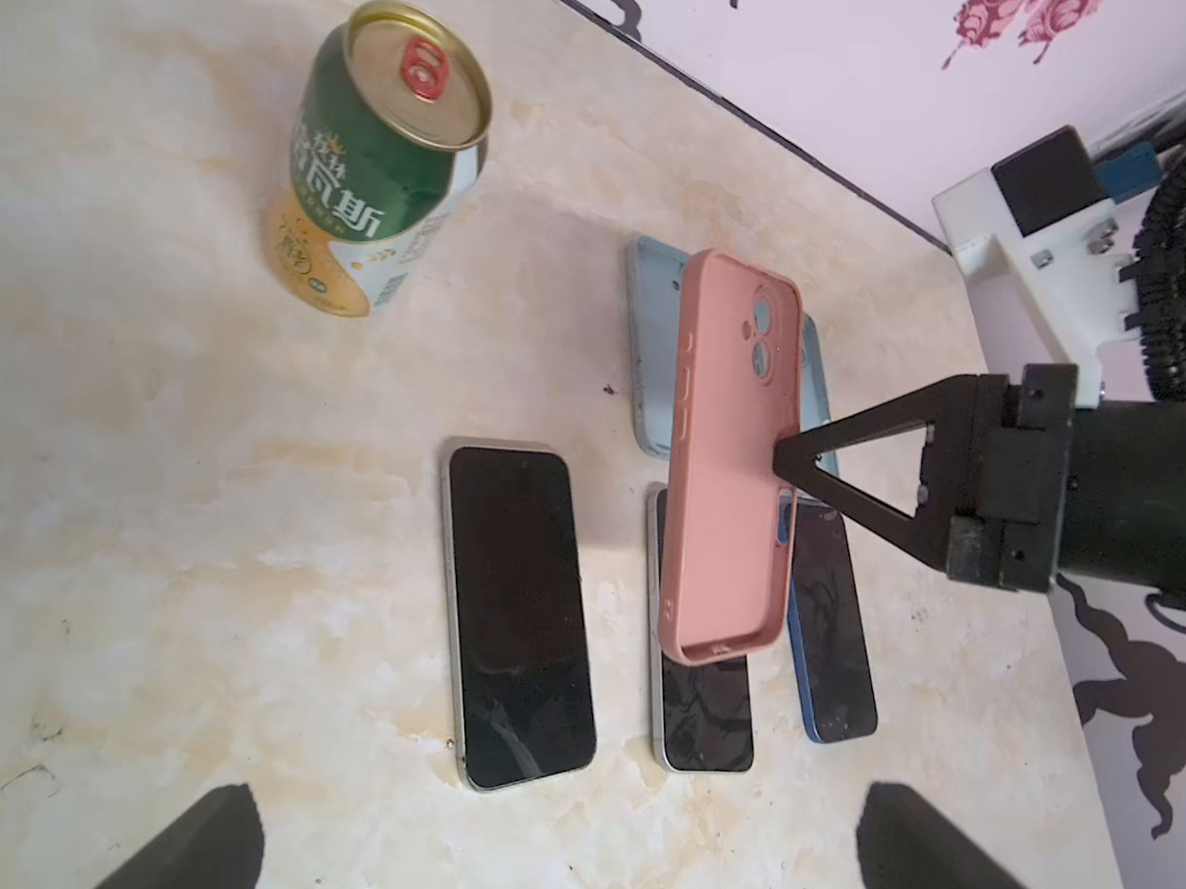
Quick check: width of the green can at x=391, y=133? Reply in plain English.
In reality, the green can at x=391, y=133 is 64 mm wide.
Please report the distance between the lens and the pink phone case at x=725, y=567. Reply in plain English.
In camera coordinates, the pink phone case at x=725, y=567 has a depth of 264 mm.
